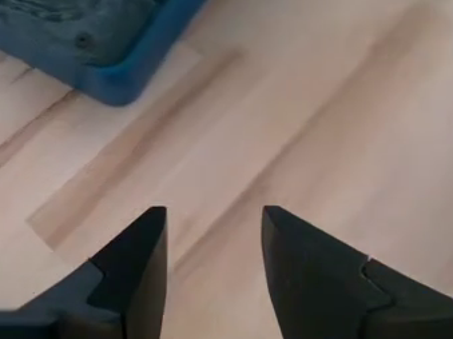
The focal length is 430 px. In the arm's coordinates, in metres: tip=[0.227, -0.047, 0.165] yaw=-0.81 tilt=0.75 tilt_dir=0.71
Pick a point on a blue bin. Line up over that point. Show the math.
Blue bin: pixel (112, 83)
Going straight down, the gripper lands at: (180, 296)
Error right in the picture ≈ -0.047 m
Error up in the picture ≈ 0.130 m
Picture right, in the arm's axes = (cos(yaw), sin(yaw)) = (cos(-0.81), sin(-0.81)) = (0.689, -0.724)
Picture up, in the arm's axes = (-sin(yaw), cos(yaw)) = (0.724, 0.689)
Move = error right · picture right + error up · picture up = -0.047 · (0.689, -0.724) + 0.130 · (0.724, 0.689) = (0.062, 0.124) m
New position = tip + move = (0.227, -0.047) + (0.062, 0.124) = (0.289, 0.077) m
Length of the move = √(0.062² + 0.124²) = 0.139 m
Lined up to begin with (within 0.02 m)? 0.139 ≥ 0.02, so no
